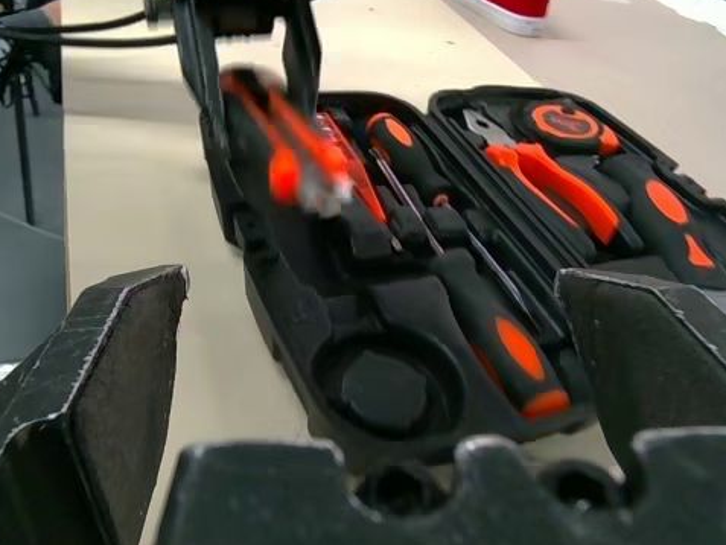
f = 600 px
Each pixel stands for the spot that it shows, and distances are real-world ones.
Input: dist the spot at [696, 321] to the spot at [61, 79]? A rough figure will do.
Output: 399 mm
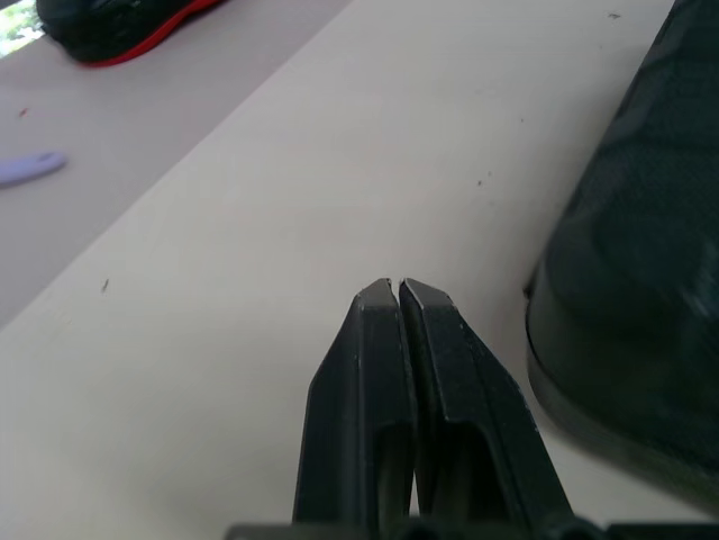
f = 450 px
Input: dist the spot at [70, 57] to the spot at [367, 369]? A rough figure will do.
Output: 475 mm
